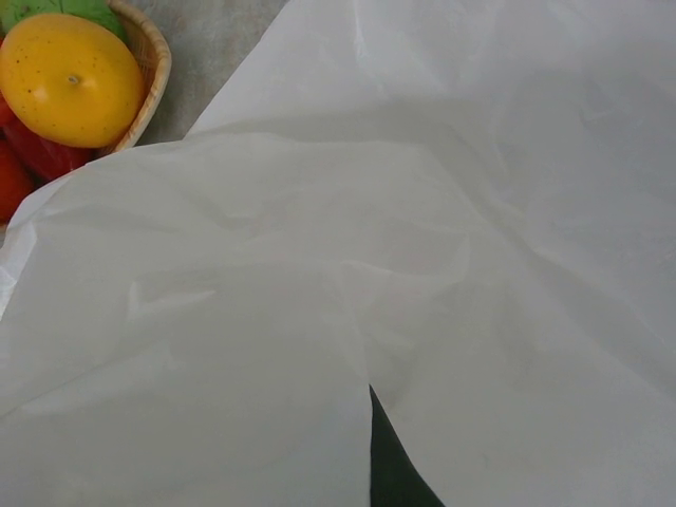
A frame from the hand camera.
### What distance is the point at x=289, y=61 from the camera at? Use millimetres. Just the number.
203

### Say how far the point at x=289, y=61 is from the plastic bag at x=421, y=263. Use millimetres. Just the number.
120

### distance from camera to the plastic bag at x=421, y=263? Use millimetres. Just the number.
209

### What is the distance between the camera and the point at x=656, y=92? Use millimetres. Just the number.
193

### Please tell me the depth of the point at x=444, y=488 as seen from the camera. Use millimetres. Just the number.
183

